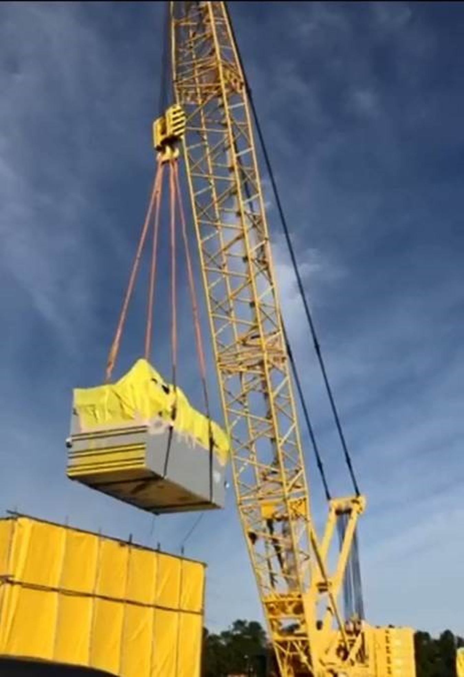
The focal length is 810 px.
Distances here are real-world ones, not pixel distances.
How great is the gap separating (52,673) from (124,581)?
302 centimetres

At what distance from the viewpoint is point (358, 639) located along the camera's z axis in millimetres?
29078

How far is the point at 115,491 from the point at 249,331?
11.8 m

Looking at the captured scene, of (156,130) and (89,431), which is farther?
(156,130)

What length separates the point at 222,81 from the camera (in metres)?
26.9

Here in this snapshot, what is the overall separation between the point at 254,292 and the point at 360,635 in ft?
42.5

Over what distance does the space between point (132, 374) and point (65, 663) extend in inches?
323

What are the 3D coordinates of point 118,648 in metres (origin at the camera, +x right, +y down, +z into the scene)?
(-3.14, 8.59, 22.39)

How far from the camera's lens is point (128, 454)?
1614 centimetres

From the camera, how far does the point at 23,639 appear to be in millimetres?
19359

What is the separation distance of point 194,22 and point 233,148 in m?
4.24

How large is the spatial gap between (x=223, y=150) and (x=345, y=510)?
14610mm

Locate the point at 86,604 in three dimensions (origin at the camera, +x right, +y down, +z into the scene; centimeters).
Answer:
(-387, 706, 2142)

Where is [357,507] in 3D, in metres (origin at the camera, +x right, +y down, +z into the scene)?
(4.92, 6.61, 31.53)

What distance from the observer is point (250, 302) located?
28375 mm

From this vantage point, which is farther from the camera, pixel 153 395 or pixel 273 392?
pixel 273 392

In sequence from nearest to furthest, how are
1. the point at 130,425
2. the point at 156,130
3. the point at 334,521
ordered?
the point at 130,425 → the point at 156,130 → the point at 334,521

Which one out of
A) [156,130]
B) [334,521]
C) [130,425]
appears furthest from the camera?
[334,521]

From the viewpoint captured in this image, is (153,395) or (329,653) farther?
(329,653)

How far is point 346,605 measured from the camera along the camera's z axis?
30.1 m

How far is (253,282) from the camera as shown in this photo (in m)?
28.2

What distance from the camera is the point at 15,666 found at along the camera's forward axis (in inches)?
816

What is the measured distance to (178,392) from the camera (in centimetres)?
1859
